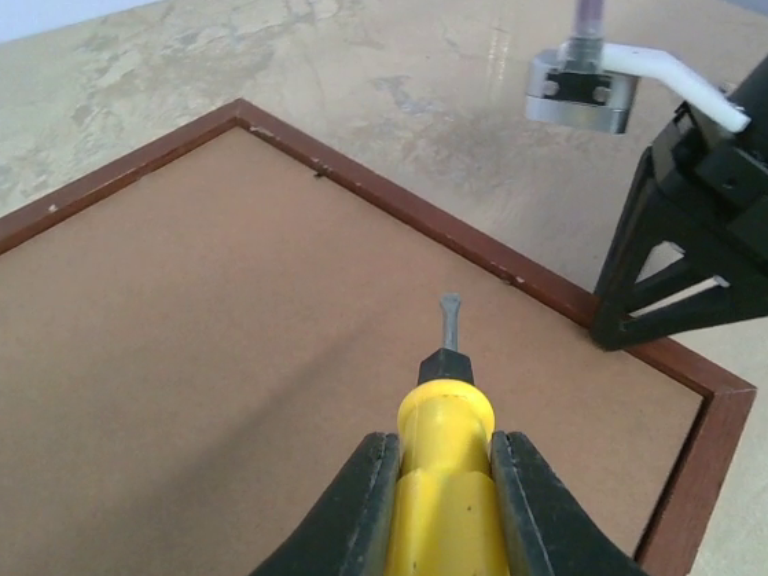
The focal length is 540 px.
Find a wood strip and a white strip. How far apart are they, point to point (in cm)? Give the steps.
Wood strip: pixel (678, 525), depth ≈ 19.5 cm
White strip: pixel (635, 61), depth ≈ 18.3 cm
Gap in the image plane ≈ 16.7 cm
Depth gap = 19.5 - 18.3 = 1.2 cm
Distance = √(gap in the image plane² + depth gap²) = √(16.7² + 1.2²) = 16.7 cm
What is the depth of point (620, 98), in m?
0.19
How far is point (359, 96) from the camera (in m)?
0.38
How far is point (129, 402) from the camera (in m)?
0.22
